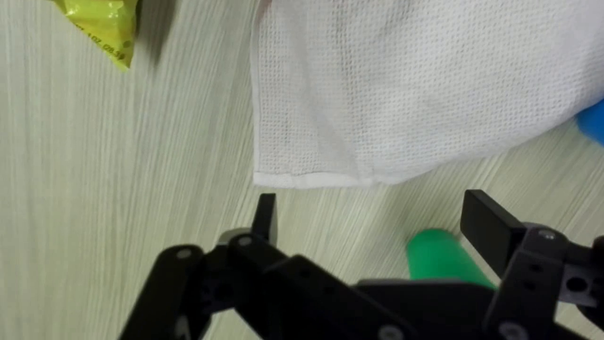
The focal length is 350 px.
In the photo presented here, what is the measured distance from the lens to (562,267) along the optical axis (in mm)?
94

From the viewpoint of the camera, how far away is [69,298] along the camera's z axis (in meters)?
0.479

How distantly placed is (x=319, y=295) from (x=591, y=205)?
389 millimetres

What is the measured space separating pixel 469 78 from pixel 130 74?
0.318 metres

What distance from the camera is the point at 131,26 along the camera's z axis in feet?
0.958

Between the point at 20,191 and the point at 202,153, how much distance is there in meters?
0.240

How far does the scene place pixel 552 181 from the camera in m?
0.344

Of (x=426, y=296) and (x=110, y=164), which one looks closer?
(x=426, y=296)

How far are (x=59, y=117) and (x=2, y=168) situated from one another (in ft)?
0.359

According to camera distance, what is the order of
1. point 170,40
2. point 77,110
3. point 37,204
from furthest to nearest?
point 37,204, point 77,110, point 170,40

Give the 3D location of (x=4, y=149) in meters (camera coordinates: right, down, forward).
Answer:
(-0.343, -0.023, 0.396)

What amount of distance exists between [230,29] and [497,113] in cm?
24.9

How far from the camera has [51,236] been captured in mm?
440

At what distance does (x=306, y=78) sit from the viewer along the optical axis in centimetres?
32.7

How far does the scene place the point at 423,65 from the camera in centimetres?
28.1

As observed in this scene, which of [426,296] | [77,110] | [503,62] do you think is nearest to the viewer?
[426,296]

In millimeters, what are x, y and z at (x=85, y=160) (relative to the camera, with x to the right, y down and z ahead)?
(-247, -10, 392)

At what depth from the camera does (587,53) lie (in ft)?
0.887

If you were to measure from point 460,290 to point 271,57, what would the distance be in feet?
0.931

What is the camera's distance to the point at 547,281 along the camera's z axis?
0.088 meters

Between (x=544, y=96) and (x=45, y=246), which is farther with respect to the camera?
(x=45, y=246)

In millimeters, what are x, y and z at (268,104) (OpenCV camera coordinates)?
(-36, -66, 347)

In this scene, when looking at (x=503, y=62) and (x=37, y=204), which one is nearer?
(x=503, y=62)
